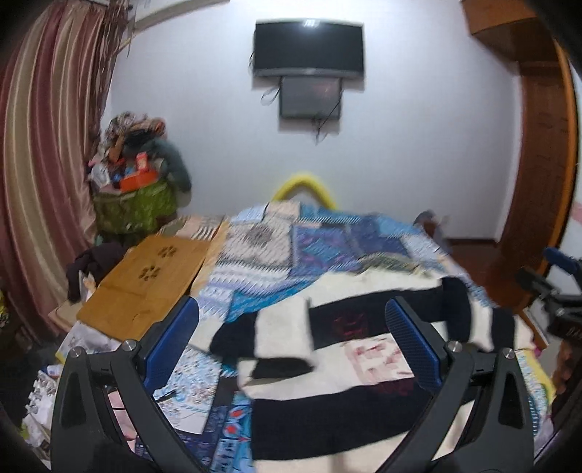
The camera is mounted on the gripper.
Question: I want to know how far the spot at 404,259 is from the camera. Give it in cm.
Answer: The camera sees the spot at 404,259 at a depth of 56.4 centimeters.

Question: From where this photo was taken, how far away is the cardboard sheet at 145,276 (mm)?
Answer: Relative to the camera, the cardboard sheet at 145,276 sits at a depth of 601 millimeters.

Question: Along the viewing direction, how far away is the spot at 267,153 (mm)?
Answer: The z-distance from the camera to the spot at 267,153 is 1486 millimeters.

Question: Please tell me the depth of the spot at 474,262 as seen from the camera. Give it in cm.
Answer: Seen from the camera, the spot at 474,262 lies at a depth of 149.0 centimeters.

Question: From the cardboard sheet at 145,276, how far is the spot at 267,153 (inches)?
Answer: The distance from the cardboard sheet at 145,276 to the spot at 267,153 is 46.0 inches.

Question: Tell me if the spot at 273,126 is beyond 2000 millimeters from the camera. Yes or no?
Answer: No

